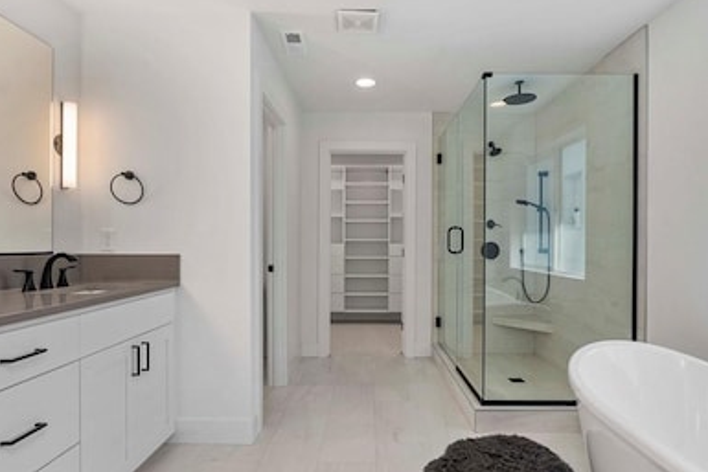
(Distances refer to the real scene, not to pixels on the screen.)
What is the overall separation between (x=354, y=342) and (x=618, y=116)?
135 inches

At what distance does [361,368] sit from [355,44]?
8.69 ft

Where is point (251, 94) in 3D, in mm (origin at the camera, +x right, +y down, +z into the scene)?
(-559, -767, 2427)

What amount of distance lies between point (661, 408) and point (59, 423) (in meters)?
2.34

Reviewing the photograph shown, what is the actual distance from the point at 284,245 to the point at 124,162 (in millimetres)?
1347

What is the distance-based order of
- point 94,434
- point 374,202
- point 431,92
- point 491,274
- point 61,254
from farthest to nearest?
point 374,202 → point 431,92 → point 491,274 → point 61,254 → point 94,434

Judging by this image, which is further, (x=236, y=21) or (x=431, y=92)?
(x=431, y=92)

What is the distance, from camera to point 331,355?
4378 millimetres

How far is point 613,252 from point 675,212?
1.70 feet

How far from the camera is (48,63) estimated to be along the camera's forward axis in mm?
2240

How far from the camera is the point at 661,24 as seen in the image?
242 cm

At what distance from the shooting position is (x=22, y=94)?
2.11m

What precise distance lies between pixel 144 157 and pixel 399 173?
4.42 meters

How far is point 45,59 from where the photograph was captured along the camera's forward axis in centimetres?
222

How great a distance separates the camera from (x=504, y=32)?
2653 millimetres

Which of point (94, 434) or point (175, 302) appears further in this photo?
point (175, 302)

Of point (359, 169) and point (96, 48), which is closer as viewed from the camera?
point (96, 48)

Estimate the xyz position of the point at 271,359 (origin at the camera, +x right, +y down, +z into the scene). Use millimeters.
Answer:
(-645, 975, 3423)

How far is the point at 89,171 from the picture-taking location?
7.95ft

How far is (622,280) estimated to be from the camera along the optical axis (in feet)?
8.86

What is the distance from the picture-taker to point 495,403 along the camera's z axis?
8.45 feet

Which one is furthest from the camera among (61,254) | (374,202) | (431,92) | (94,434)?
(374,202)

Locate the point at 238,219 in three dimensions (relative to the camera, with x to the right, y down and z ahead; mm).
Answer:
(-627, -84, 2399)
